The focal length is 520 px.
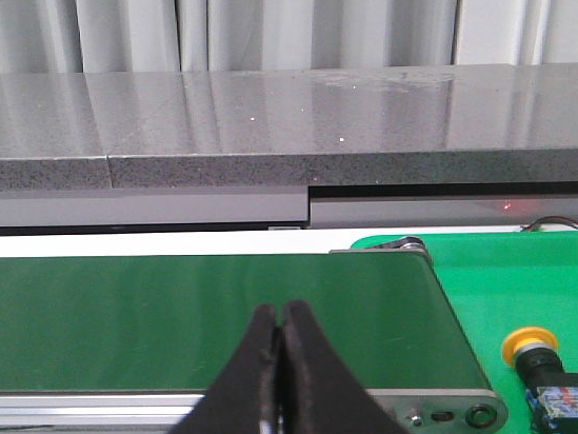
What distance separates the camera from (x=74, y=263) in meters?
0.405

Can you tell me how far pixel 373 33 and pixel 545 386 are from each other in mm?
921

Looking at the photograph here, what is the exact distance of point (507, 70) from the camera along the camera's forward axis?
105.6 cm

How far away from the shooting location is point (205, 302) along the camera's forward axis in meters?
0.354

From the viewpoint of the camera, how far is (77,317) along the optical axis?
341mm

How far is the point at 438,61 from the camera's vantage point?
1130 millimetres

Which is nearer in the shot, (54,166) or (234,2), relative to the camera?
(54,166)

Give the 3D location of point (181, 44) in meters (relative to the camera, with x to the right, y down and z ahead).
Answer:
(-0.234, -0.375, 1.120)

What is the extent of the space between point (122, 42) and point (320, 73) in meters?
0.442

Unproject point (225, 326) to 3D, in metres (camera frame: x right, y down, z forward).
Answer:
(-0.040, 0.069, 0.331)

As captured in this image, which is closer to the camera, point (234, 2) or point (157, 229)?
point (157, 229)

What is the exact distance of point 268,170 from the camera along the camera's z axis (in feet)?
1.896

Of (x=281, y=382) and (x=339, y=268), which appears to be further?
(x=339, y=268)

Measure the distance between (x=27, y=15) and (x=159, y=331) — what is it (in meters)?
1.043

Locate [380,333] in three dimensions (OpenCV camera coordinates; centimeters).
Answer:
(5.6, 7.1, 32.1)

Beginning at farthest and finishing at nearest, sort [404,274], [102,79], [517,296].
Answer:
[102,79], [517,296], [404,274]

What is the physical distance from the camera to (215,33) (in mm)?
1091

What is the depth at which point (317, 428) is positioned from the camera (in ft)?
0.226

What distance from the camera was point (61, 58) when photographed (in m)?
1.121

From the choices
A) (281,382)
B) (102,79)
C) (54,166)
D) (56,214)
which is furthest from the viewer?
(102,79)

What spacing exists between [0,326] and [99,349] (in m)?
0.074

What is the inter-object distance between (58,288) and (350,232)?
332mm

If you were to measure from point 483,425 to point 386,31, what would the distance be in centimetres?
96.6
